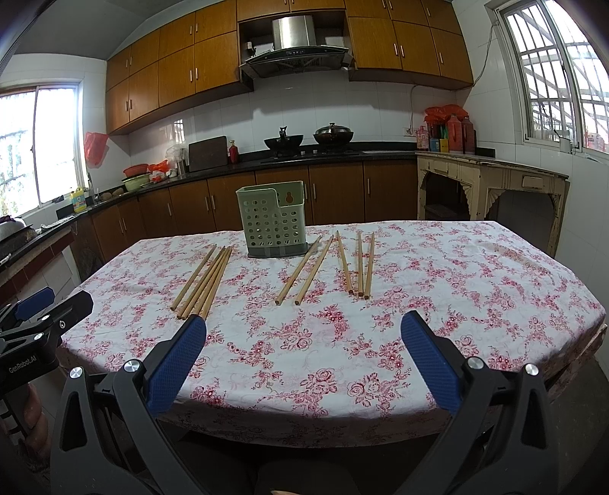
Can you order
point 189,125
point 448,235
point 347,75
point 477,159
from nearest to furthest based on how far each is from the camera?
point 448,235 → point 477,159 → point 347,75 → point 189,125

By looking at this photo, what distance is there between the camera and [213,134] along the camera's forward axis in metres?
1.99

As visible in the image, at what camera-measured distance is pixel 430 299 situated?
0.31m

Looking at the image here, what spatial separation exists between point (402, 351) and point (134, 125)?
9.174 ft

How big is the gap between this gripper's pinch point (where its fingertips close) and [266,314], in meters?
0.21

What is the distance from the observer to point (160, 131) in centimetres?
197.5

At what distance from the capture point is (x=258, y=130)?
1.96 m

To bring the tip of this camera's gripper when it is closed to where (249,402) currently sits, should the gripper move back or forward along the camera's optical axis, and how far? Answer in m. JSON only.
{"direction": "forward", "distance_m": 0.063}

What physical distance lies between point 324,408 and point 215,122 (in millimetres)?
2397

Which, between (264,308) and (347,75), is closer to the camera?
(264,308)

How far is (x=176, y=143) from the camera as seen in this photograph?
2.03m

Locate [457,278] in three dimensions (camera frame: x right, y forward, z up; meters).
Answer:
(0.267, 0.344, -0.054)

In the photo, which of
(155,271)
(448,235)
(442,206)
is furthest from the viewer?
(442,206)

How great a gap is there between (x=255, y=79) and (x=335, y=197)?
1.40m

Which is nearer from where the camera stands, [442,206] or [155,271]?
[155,271]

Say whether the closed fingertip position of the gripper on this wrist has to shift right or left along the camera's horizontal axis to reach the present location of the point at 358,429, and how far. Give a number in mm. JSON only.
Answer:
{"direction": "right", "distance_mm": 53}

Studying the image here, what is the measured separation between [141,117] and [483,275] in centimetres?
262.9

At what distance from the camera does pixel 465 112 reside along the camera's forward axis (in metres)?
1.52

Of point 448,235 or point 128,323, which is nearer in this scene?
point 128,323

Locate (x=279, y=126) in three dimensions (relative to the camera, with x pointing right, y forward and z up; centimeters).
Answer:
(-22.1, 194.2, 110.7)

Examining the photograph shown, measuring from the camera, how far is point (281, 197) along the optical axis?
49.7 centimetres

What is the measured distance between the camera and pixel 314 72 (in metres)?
1.72

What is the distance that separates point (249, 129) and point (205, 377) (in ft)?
7.17

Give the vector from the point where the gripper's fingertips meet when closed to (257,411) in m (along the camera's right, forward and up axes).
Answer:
(-0.047, 0.057, -0.123)

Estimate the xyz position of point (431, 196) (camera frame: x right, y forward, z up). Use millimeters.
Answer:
(926, 1506, 372)

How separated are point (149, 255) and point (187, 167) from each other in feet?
6.21

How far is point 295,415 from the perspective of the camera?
0.18m
